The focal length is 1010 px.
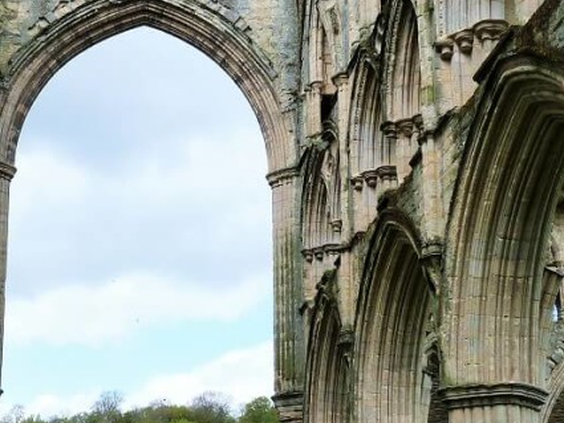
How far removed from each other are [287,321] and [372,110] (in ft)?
24.3

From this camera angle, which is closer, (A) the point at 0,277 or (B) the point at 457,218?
(B) the point at 457,218

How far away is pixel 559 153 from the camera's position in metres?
11.7

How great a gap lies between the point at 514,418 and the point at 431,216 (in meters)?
2.79

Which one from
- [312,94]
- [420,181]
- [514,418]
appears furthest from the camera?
[312,94]

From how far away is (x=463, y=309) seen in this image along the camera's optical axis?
12.1 meters

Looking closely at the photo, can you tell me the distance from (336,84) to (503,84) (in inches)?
312

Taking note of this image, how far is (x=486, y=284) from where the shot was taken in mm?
12124

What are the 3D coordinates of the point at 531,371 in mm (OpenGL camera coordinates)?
(2810, -1840, -11791)

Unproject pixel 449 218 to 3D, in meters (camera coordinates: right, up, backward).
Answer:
(1.96, -0.10, -12.43)

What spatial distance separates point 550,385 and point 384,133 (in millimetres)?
9072

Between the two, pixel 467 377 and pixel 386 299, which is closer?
pixel 467 377

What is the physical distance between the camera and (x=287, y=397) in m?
22.5

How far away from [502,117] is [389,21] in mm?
5036

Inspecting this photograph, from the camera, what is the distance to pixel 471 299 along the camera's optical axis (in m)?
12.1

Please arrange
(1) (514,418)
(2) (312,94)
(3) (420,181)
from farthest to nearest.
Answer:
(2) (312,94)
(3) (420,181)
(1) (514,418)

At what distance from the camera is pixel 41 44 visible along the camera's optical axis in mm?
24961

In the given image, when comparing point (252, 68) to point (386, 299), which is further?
point (252, 68)

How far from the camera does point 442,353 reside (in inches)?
480

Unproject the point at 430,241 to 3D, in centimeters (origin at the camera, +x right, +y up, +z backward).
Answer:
(180, -39, -1278)

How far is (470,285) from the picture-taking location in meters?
12.2

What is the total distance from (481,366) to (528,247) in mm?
1483

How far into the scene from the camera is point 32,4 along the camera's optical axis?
25299mm
